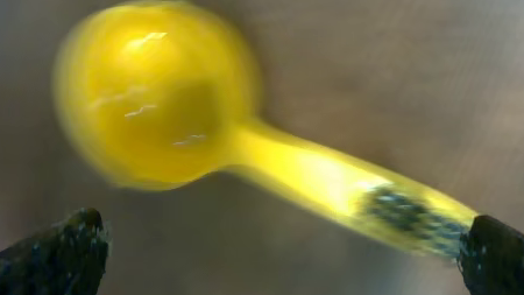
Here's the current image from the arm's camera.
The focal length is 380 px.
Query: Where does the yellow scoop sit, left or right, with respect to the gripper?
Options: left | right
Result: left
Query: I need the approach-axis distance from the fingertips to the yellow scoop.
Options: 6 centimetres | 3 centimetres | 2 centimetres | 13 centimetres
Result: 6 centimetres
